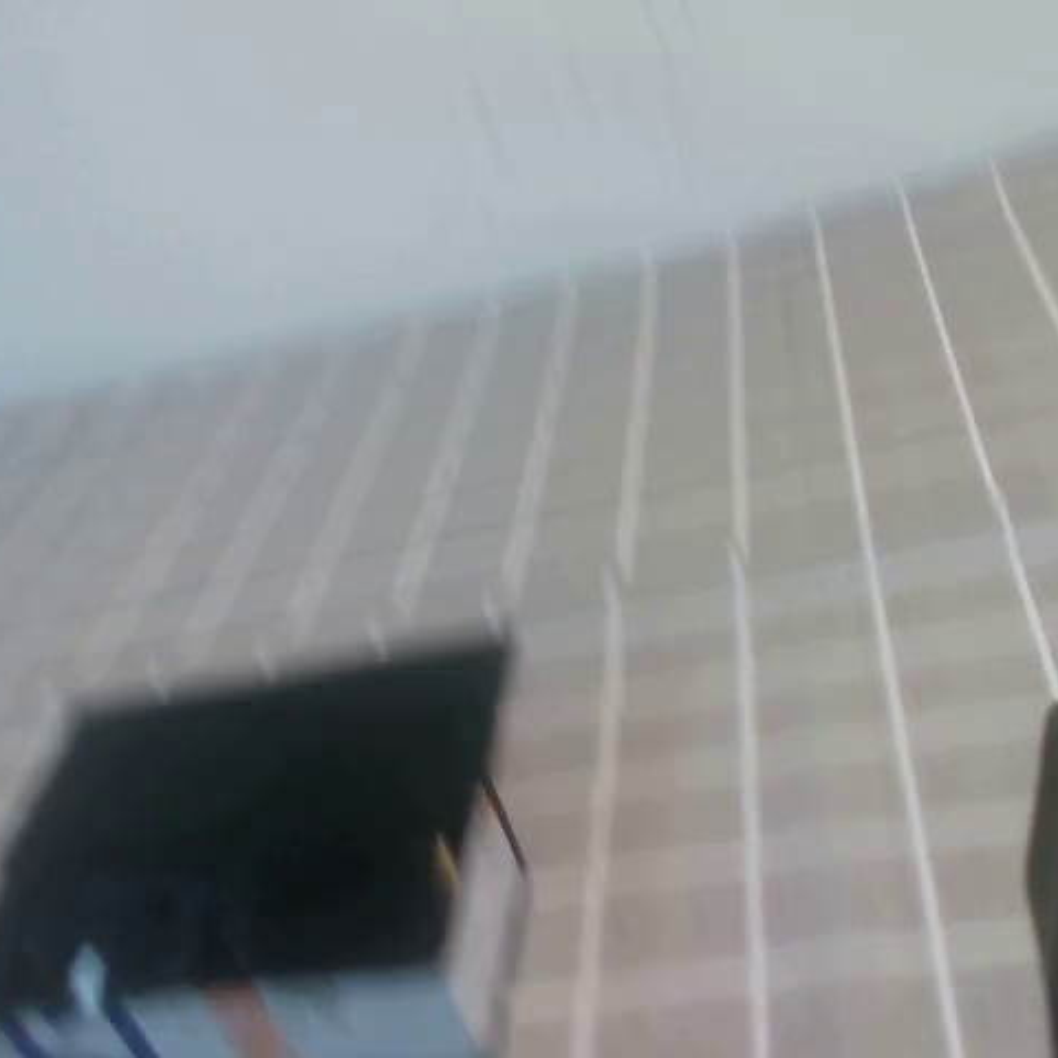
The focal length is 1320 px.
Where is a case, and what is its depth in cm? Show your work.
Pixel: (267, 818)
Opposite edges: (7, 846), (519, 846)
Apparent size = 519 − 7 = 512 px
Physical size ≈ 16.8 cm
Distance = focal length × physical size / apparent size = 1320 × 16.8 / 512 = 43.3 cm
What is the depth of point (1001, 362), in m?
0.617
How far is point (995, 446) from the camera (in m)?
0.559
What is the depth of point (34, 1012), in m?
0.369
